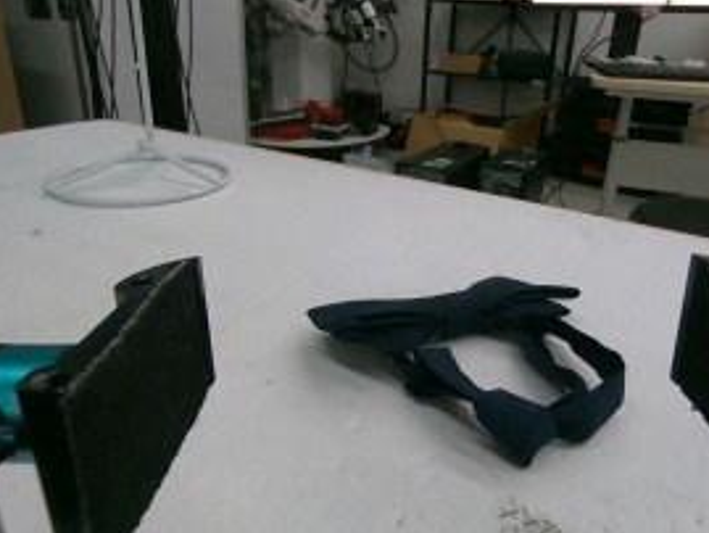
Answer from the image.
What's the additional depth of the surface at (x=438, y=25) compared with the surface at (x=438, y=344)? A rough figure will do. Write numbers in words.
three hundred sixteen centimetres
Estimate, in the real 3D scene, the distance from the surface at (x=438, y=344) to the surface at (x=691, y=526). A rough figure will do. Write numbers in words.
eleven centimetres
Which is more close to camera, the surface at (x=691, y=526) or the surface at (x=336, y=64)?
the surface at (x=691, y=526)
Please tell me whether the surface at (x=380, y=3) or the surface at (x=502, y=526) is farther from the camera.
the surface at (x=380, y=3)
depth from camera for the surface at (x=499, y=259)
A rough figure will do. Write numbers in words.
thirty-three centimetres
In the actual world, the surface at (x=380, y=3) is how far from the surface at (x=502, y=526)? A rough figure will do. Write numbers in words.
three hundred forty-nine centimetres
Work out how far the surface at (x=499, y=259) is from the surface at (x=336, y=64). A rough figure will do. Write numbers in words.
three hundred forty-nine centimetres
